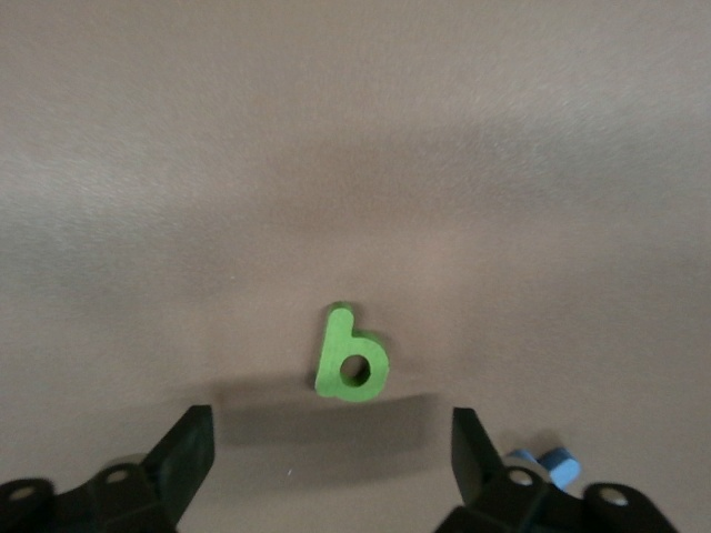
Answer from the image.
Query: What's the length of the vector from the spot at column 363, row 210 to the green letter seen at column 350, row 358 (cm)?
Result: They're about 5.2cm apart.
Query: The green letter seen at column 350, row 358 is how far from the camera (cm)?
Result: It's about 15.4cm away.
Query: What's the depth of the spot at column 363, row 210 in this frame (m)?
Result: The spot at column 363, row 210 sits about 0.143m away.
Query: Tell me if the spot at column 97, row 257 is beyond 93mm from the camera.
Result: Yes.
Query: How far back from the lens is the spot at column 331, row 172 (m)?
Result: 0.140m or so.
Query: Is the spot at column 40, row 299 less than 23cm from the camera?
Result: Yes.
